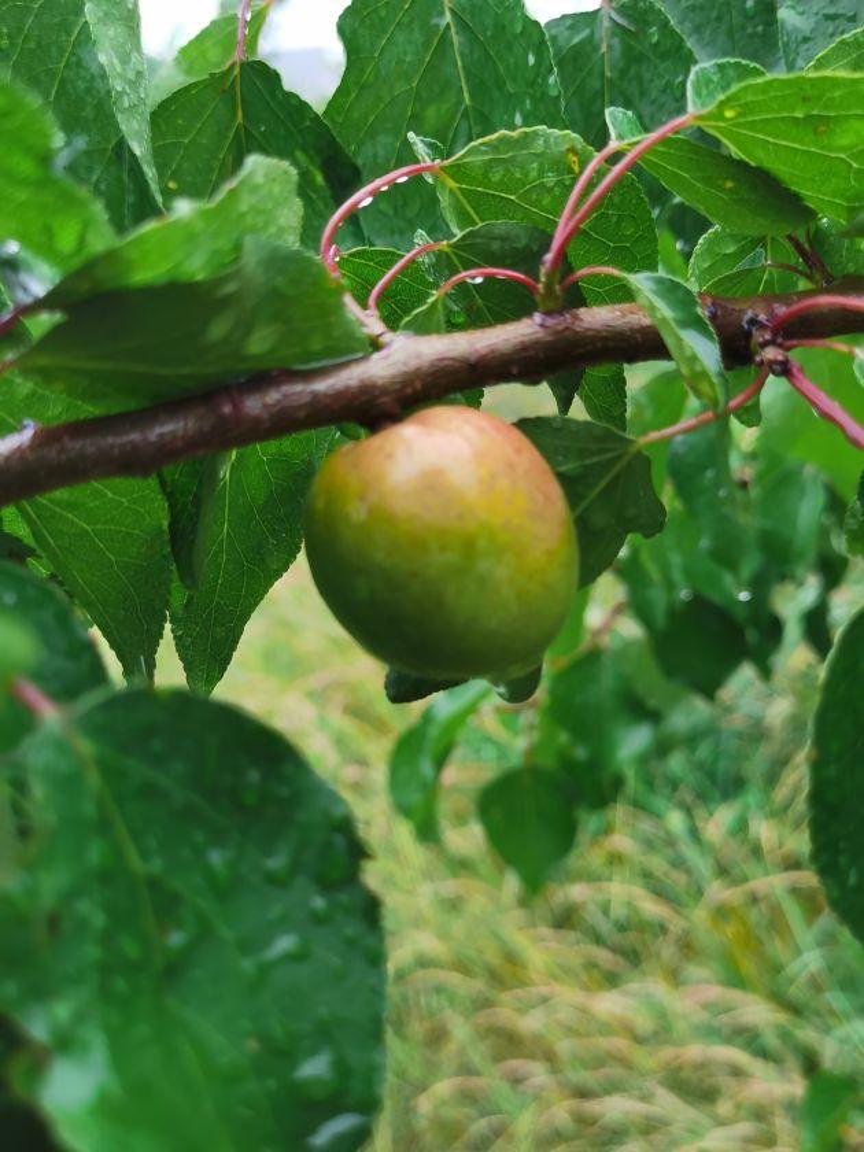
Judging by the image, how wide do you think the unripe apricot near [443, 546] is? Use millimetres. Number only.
39

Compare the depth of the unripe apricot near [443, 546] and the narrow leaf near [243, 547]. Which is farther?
narrow leaf

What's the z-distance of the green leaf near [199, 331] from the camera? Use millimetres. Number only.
260

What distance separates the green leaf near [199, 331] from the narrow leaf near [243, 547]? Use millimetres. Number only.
84

